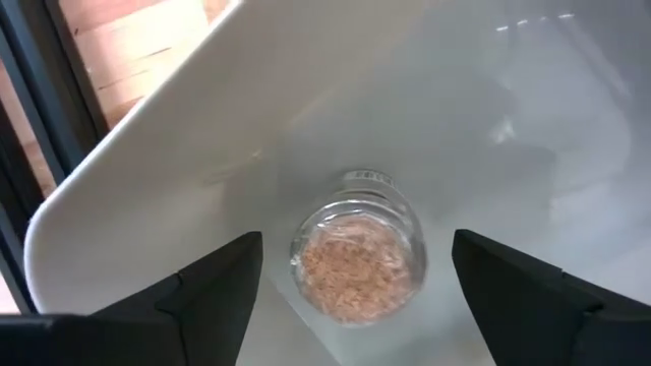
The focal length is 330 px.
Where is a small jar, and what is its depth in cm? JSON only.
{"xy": [358, 263], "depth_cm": 9.0}
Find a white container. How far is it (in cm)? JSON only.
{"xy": [471, 96], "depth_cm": 12.8}
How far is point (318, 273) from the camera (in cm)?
9.1
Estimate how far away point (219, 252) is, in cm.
8.8
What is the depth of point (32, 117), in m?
0.148
